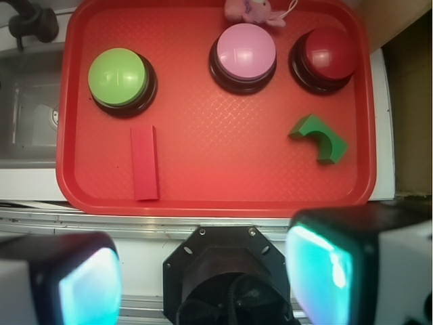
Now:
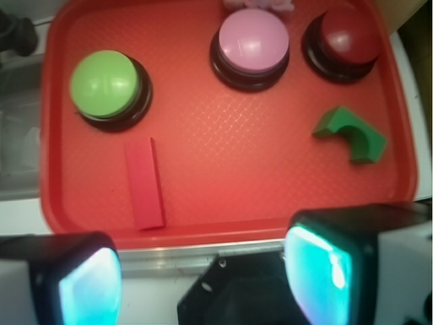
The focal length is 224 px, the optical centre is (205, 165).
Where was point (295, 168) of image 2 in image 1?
[270, 162]
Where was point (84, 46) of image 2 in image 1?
[100, 39]
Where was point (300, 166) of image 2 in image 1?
[274, 161]
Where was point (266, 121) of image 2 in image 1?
[251, 121]
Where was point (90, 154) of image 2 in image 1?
[100, 135]
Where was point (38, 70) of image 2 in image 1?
[57, 56]
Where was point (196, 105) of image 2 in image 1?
[193, 102]
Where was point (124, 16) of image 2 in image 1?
[137, 16]
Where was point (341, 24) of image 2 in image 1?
[323, 43]
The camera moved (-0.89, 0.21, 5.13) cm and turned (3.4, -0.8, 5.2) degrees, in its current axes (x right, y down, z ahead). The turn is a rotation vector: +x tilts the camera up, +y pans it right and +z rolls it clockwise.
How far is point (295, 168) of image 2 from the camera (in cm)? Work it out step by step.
Match in image 1: (270, 162)
Lens distortion: small
Without the rotation = (270, 162) rotated by (-3.4, 0.8, -5.2) degrees = (273, 169)
Disparity in x = 273 - 295 = -22 px
Pixels from centre = 273 - 205 = 68 px
Depth = (focal length × move right - pixels from centre × move ahead) / disparity = (224 × (-0.89) - 68 × 5.13) / (-22) = (-199.36 - 348.84) / (-22) = -548.2 / (-22) = 24.9 cm
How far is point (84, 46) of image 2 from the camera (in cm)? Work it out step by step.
Match in image 1: (100, 39)
Lens distortion: too large to triangulate
Estimated depth ≈ 27.0 cm
